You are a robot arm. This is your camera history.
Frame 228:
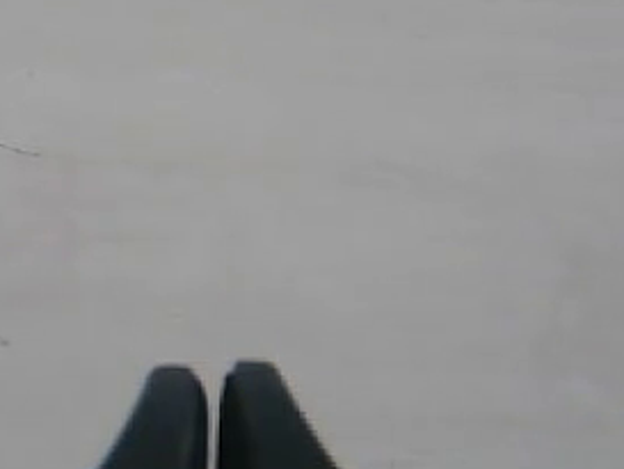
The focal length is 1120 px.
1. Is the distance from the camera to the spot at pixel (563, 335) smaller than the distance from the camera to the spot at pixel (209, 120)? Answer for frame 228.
yes
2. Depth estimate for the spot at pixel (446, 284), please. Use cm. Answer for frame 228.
about 44.0 cm
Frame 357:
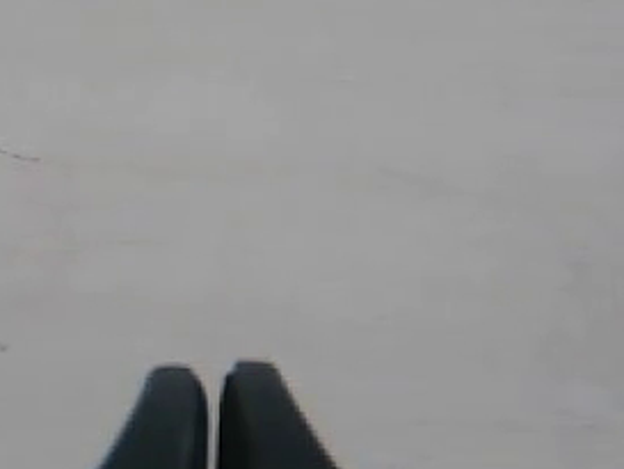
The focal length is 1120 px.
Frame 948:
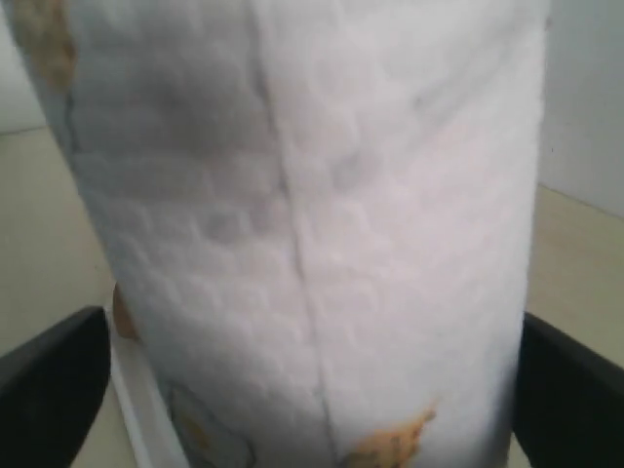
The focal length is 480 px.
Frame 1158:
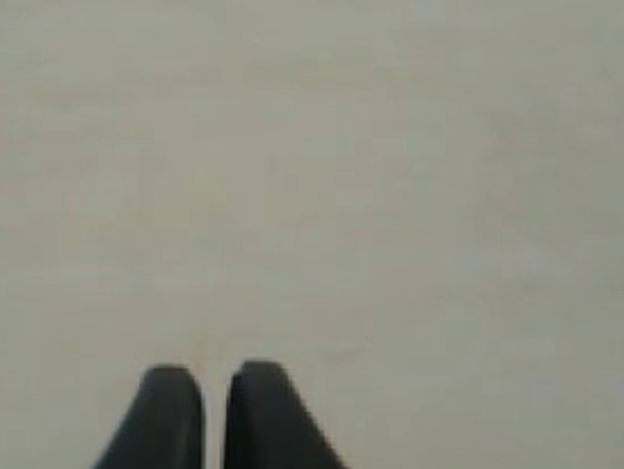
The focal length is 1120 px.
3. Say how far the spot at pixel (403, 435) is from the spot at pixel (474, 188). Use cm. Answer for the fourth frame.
about 11.5 cm
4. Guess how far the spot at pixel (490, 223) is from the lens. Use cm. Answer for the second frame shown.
about 47.6 cm
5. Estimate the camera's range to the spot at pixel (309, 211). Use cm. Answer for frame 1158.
about 40.1 cm
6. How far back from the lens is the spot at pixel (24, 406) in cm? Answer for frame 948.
about 8.6 cm
